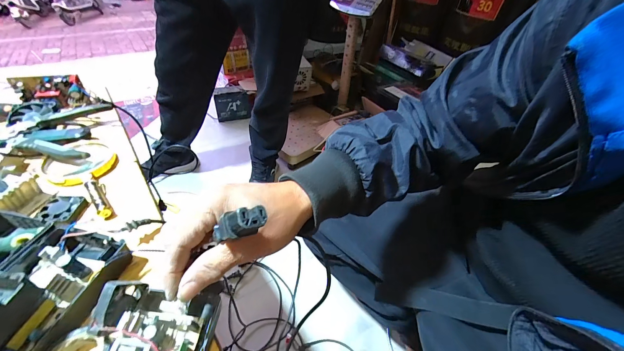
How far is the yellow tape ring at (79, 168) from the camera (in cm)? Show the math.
Endpoints: (39, 176), (116, 153)
Actual size ≈ 11.6 cm
Size in pixels = √((116 − 39)² + (176 − 153)²) = 80 px
Focal length ≈ 260 px
Depth = focal length × actual size / size in pixels = 260 × 11.6 / 80 = 37.7 cm
